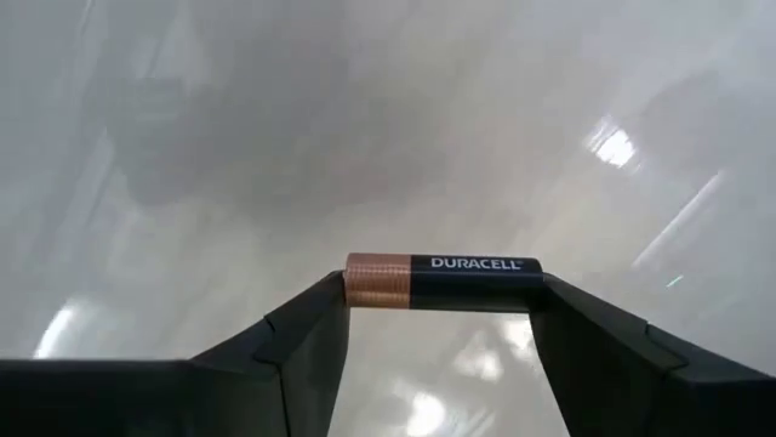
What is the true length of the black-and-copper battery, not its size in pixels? 4.7 cm
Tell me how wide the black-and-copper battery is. 1.3 cm
